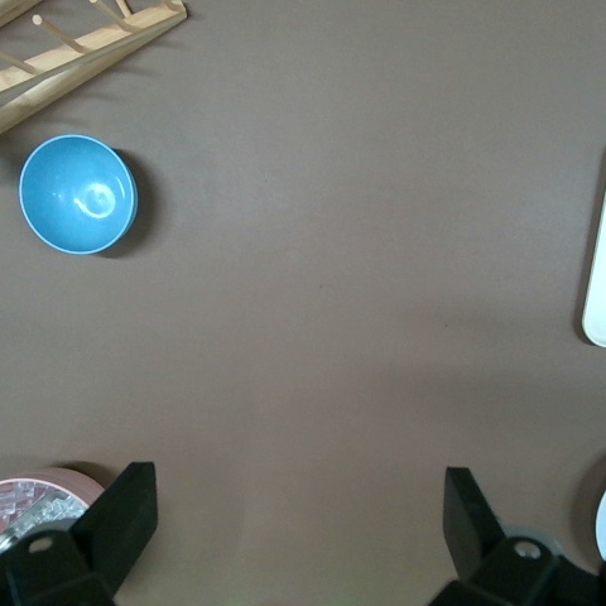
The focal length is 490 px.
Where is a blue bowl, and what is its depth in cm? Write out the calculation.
Position in the image: (77, 186)
Opposite edges: (37, 234), (116, 154)
Size in pixels = sqrt((116 - 37)^2 + (234 - 154)^2) = 112 px
True size ≈ 13.5 cm
Depth = focal length * true size / size in pixels = 490 * 13.5 / 112 = 59.1 cm
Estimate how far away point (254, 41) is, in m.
0.581
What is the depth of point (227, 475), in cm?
65.8
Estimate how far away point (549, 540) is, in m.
0.663
